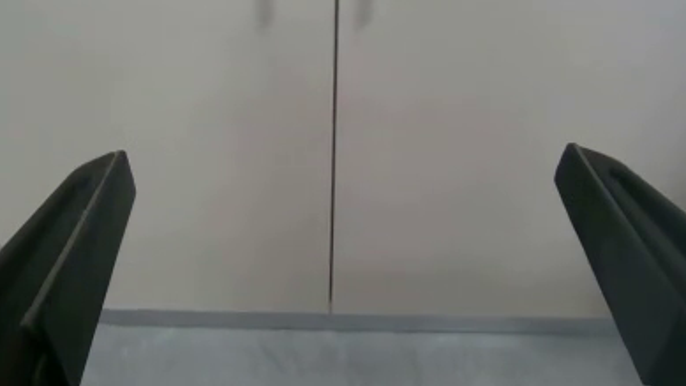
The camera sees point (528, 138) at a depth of fifty-six centimetres.
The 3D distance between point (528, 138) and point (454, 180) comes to eight centimetres.
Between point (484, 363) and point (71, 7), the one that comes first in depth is point (71, 7).
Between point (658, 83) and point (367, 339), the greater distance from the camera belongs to point (367, 339).
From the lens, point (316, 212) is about sixty-two centimetres away.
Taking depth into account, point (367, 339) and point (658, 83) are fifty-one centimetres apart.
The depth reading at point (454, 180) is sixty centimetres.
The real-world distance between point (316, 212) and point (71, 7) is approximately thirty-one centimetres.
